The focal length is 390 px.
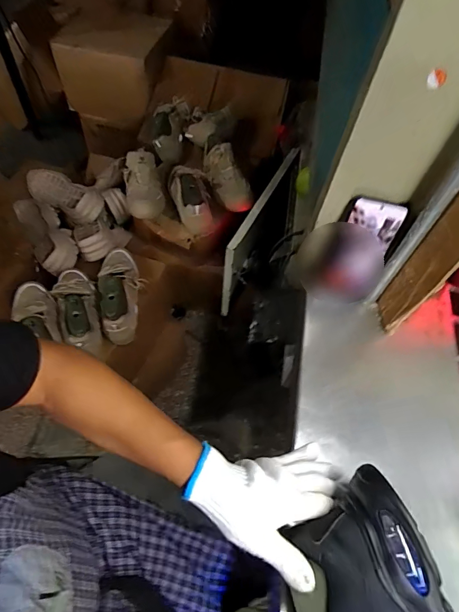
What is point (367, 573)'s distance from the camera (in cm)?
35.8

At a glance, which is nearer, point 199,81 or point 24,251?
point 24,251

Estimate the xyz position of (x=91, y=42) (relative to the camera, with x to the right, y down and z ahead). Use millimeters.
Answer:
(-439, -840, 1258)

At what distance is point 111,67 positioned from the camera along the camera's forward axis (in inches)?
51.08

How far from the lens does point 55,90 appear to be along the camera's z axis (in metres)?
1.449

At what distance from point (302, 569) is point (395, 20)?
1.743 ft

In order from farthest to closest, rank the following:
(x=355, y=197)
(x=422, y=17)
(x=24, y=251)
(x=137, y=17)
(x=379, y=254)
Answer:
(x=137, y=17), (x=24, y=251), (x=379, y=254), (x=355, y=197), (x=422, y=17)

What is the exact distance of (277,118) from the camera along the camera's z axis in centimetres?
137.1

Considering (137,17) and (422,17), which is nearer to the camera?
(422,17)

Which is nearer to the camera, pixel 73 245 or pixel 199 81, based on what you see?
pixel 73 245

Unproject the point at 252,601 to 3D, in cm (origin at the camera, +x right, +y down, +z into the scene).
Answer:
(3.6, 46.6, 62.3)

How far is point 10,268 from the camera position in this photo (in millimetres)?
936

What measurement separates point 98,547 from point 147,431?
214 millimetres

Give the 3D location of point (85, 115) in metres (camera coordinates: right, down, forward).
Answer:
(-0.541, -0.712, 1.475)

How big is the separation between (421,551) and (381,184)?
41.1 centimetres

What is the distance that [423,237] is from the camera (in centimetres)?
50.2

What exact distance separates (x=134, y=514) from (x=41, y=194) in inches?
36.72

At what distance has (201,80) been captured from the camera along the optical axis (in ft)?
4.387

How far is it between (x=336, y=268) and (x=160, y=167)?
79.0cm

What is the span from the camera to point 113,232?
1.128 meters

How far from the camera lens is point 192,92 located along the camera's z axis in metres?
1.334

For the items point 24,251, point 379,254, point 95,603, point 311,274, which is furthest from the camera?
point 24,251

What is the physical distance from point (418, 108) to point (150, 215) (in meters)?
0.698
